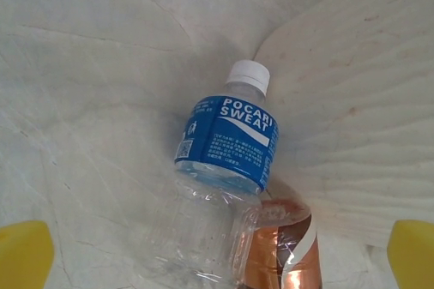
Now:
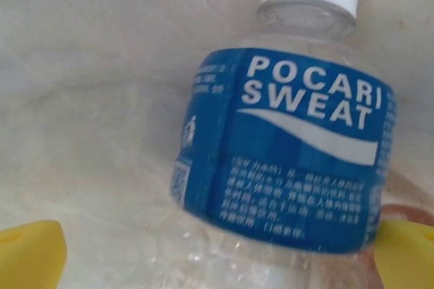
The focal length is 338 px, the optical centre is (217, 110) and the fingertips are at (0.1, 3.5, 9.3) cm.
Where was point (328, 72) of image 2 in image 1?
[253, 108]
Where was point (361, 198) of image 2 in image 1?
[261, 158]
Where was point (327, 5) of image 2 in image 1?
[254, 88]
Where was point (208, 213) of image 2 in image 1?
[201, 155]
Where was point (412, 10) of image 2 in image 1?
[287, 96]
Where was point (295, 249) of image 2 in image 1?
[235, 170]
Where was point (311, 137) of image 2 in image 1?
[245, 129]
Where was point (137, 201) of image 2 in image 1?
[148, 170]
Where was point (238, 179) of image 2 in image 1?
[216, 142]
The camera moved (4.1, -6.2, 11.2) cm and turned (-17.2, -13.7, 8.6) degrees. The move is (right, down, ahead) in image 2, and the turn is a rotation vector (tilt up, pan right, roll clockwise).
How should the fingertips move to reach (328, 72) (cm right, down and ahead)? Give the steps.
Same point in image 1: (253, 108)
Lens distortion: small
Corrected for the turn = (253, 108) rotated by (17.2, 13.7, -8.6) degrees = (334, -13)
Parallax in y = -13 - 72 = -85 px
Pixels from centre = -13 - 110 = -123 px
Depth = (focal length · move down - pixels from centre · move ahead) / parallax = (338 · (-6.2) - (-123) · 11.2) / (-85) = (-2095.6 - (-1377.6)) / (-85) = -718 / (-85) = 8.4 cm
Right of the camera = (x - centre x) · depth / focal length = (328 - 217) · 8.4 / 338 = 2.8 cm
Down from the camera = (y - centre y) · depth / focal length = (72 - 110) · 8.4 / 338 = -0.9 cm
Offset = (right, down, depth) - fingertips = (2.8, -0.9, 8.4) - (0.1, 3.5, 9.3) = (2.7, -4.4, -0.9) cm
If I closed now, would that point be between the fingertips? no
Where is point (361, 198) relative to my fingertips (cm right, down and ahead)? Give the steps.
Same point in image 1: (261, 158)
Lens distortion: small
Corrected for the turn = (261, 158) rotated by (17.2, 13.7, -8.6) degrees = (348, 41)
Parallax in y = 41 - 198 = -157 px
Pixels from centre = 41 - 110 = -69 px
Depth = (focal length · move down - pixels from centre · move ahead) / parallax = (338 · (-6.2) - (-69) · 11.2) / (-157) = (-2095.6 - (-772.8)) / (-157) = -1322.8 / (-157) = 8.4 cm
Right of the camera = (x - centre x) · depth / focal length = (361 - 217) · 8.4 / 338 = 3.6 cm
Down from the camera = (y - centre y) · depth / focal length = (198 - 110) · 8.4 / 338 = 2.2 cm
Offset = (right, down, depth) - fingertips = (3.6, 2.2, 8.4) - (0.1, 3.5, 9.3) = (3.5, -1.3, -0.9) cm
If I closed now, would that point be between the fingertips? maybe
